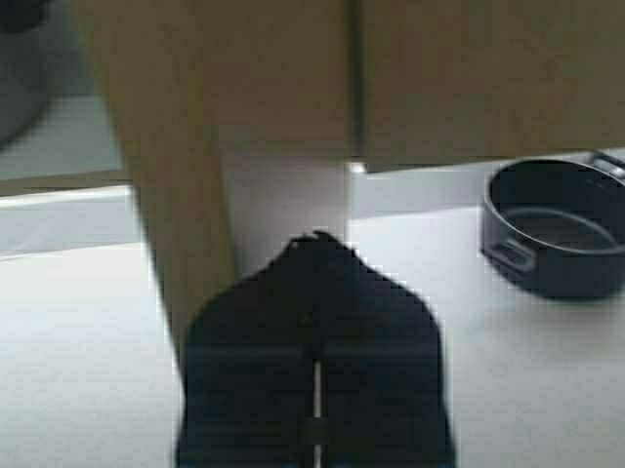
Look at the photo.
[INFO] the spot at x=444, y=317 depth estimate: 81.2 centimeters
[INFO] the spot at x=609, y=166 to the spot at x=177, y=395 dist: 69.2 centimeters
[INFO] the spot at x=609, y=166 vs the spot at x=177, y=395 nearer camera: the spot at x=177, y=395
